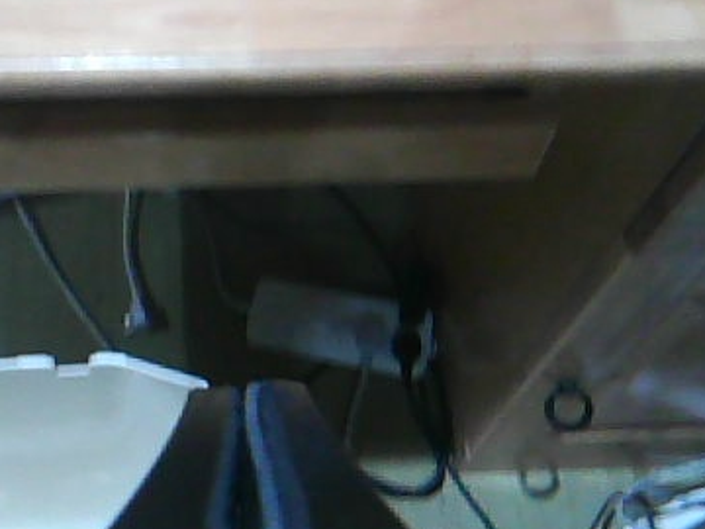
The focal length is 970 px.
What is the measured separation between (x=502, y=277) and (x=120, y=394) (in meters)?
0.419

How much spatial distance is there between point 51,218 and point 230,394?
1.200 metres

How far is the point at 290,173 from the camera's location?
501mm

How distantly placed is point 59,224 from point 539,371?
2.224ft

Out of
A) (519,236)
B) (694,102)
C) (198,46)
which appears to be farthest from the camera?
(519,236)

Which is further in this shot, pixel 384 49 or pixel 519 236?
pixel 519 236

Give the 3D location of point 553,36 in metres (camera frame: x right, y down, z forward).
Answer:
(0.092, -0.106, 0.456)

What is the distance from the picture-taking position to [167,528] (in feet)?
0.272

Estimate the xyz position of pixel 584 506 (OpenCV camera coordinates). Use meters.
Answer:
(0.257, 0.270, 1.144)

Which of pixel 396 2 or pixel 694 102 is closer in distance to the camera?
pixel 396 2

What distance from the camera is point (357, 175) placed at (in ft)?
1.679

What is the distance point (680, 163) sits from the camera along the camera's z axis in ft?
2.040

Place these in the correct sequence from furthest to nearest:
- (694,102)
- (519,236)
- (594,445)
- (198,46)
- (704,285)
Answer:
(594,445), (519,236), (704,285), (694,102), (198,46)

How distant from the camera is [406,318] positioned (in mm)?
1200

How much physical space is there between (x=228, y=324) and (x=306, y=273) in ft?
0.414

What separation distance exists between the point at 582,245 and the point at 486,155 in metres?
0.254

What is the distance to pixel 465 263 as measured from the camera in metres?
1.065

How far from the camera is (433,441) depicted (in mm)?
1154

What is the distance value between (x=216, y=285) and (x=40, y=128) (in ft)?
2.584

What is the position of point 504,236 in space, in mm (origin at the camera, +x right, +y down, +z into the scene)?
(142, -27, 929)

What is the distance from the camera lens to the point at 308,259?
4.178ft

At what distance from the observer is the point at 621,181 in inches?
26.91

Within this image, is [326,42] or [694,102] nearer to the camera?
[326,42]
